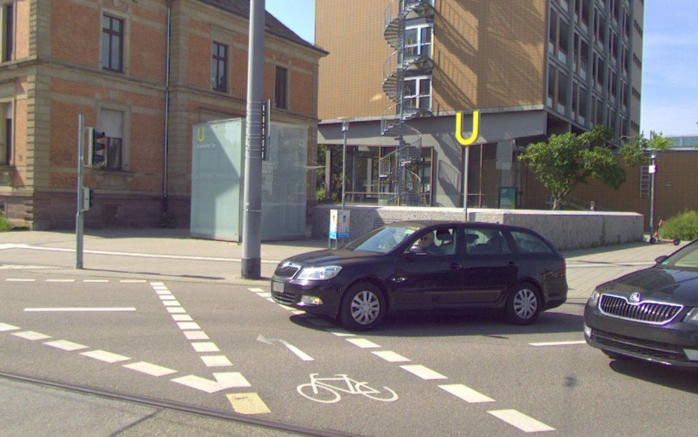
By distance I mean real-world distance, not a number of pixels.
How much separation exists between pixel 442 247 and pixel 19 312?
232 inches

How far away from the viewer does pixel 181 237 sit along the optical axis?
22.6 m

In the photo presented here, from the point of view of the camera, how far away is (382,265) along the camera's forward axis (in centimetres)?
812

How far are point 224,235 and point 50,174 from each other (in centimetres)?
835

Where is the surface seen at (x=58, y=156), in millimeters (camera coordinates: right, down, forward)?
(-11958, -2475, 24475)

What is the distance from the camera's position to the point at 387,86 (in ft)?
145

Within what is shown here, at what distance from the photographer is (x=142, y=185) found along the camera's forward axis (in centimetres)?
2823

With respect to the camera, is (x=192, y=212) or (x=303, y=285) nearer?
(x=303, y=285)

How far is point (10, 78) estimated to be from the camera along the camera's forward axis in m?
24.1

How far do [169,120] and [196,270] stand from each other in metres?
16.9

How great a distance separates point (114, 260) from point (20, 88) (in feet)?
43.1

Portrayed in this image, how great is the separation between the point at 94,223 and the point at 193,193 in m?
6.09

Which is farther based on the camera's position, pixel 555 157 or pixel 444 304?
pixel 555 157

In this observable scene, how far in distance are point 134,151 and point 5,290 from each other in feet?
61.0

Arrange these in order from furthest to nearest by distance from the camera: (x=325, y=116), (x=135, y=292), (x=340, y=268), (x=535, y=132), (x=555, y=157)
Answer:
(x=325, y=116)
(x=535, y=132)
(x=555, y=157)
(x=135, y=292)
(x=340, y=268)

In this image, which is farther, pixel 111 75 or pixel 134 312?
pixel 111 75

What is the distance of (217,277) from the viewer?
43.7 ft

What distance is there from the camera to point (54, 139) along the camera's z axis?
79.7 feet

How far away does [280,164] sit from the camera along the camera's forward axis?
22.7 metres

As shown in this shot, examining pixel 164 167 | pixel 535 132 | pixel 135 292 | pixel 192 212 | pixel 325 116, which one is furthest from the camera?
pixel 325 116

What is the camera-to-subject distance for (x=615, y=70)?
61.7 meters

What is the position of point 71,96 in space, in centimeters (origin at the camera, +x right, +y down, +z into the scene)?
(-1159, -491, 2487)

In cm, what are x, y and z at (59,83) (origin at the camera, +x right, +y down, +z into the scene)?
(-1189, -535, 2438)
